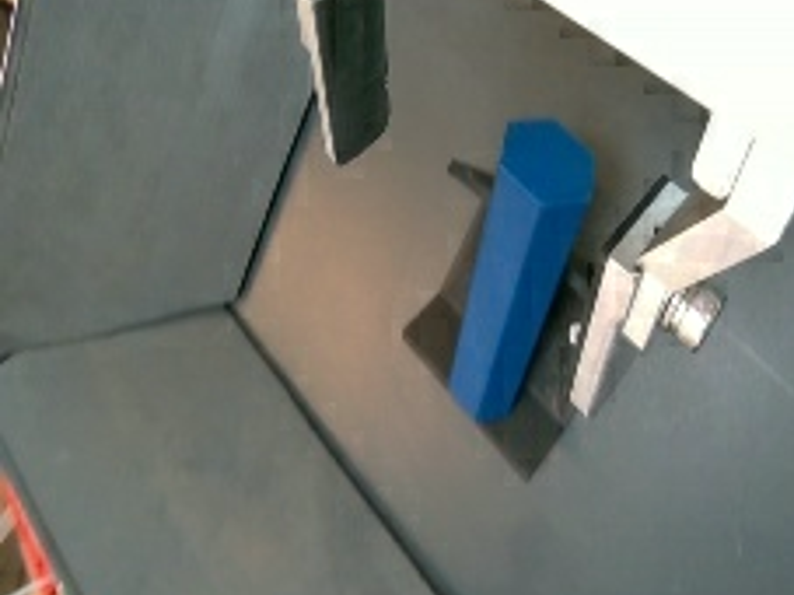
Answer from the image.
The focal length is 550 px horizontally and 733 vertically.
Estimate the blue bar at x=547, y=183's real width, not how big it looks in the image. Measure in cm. That'd be about 4.4 cm.
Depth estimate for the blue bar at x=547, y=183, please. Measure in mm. Around 255 mm.
